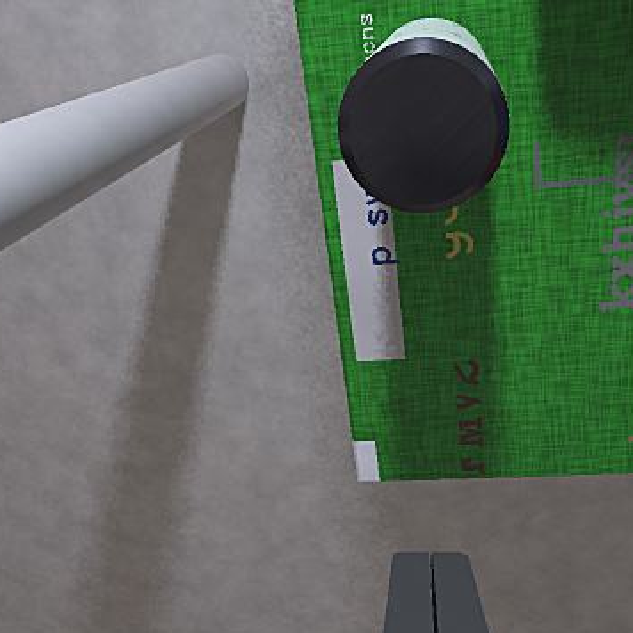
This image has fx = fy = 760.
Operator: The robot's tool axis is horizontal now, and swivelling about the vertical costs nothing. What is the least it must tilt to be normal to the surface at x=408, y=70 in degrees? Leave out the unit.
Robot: 90
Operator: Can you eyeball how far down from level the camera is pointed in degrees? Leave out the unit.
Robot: 65
